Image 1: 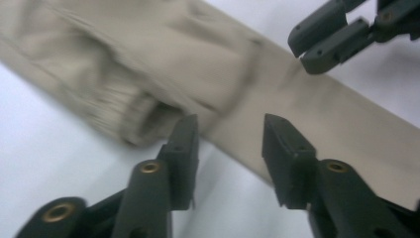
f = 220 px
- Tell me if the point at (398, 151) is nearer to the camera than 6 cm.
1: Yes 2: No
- 2: No
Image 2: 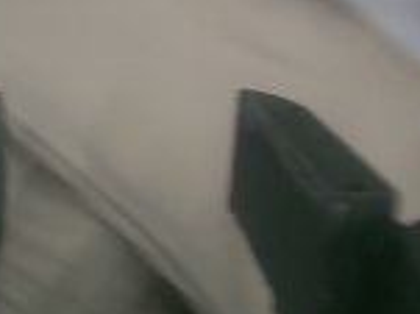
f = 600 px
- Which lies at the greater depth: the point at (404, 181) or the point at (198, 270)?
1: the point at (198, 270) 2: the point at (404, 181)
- 2: the point at (404, 181)
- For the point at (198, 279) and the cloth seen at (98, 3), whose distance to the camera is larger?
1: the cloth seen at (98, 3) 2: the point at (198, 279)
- 1: the cloth seen at (98, 3)
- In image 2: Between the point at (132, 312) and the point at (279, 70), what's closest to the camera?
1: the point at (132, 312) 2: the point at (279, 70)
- 1: the point at (132, 312)
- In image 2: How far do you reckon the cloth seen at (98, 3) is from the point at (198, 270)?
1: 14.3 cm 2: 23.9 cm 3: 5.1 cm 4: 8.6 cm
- 4: 8.6 cm
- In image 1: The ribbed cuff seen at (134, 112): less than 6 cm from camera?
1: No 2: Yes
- 1: No
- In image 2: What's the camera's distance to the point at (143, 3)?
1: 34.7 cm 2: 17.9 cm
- 2: 17.9 cm
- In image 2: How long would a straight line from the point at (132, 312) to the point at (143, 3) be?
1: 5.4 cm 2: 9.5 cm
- 2: 9.5 cm
